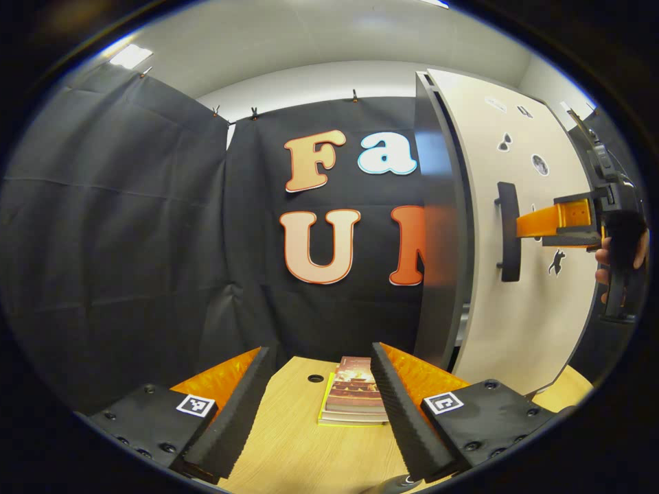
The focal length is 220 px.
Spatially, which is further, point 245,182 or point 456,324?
point 245,182

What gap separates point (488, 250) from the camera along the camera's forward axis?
27.3cm

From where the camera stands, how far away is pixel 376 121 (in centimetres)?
81.8

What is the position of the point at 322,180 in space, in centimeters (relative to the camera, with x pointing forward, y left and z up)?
(82.7, 2.3, 29.9)

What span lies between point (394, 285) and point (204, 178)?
2.881 ft

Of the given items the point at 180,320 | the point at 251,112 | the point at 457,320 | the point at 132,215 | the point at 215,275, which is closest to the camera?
the point at 457,320

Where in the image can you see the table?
(292, 447)

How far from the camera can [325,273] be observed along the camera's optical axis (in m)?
0.790

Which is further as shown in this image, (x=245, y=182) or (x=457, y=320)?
(x=245, y=182)

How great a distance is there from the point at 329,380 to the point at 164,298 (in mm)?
629

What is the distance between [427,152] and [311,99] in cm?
89.1

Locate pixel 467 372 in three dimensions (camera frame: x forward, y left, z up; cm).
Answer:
(27.5, -25.5, -25.6)

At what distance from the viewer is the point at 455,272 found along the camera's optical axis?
31.6cm

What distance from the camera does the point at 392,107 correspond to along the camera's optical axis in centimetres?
81.0

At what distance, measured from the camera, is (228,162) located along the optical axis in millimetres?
880

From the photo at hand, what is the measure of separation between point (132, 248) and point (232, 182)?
553 mm

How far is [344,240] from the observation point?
2.544ft

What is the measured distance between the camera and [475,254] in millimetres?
282
